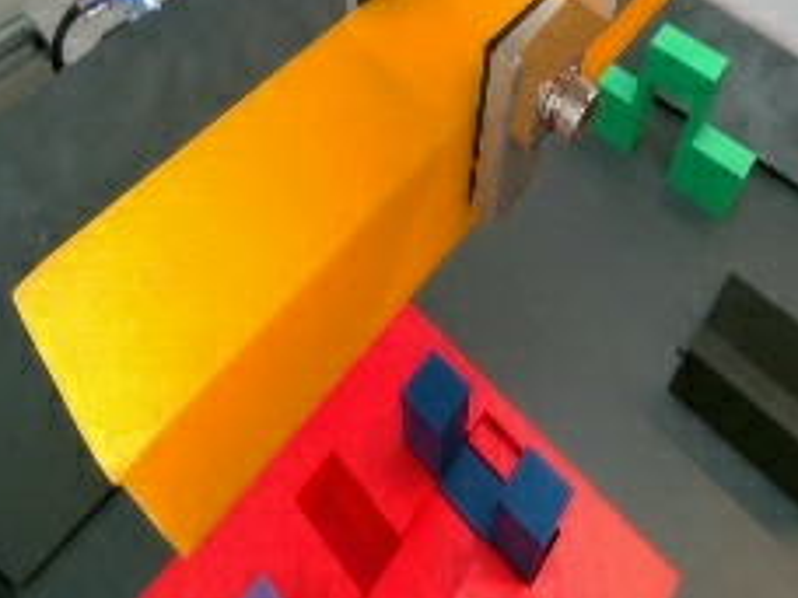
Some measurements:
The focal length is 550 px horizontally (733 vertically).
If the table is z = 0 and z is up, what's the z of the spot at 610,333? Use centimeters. It's 0.0 cm up.
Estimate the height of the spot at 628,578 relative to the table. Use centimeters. It's 5.4 cm up.
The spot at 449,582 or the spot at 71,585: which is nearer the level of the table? The spot at 71,585 is lower.
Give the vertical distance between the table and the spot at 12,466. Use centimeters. Its height is 4.5 cm.
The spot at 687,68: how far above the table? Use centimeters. Its height is 9.5 cm.
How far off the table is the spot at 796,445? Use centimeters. It's 4.4 cm up.
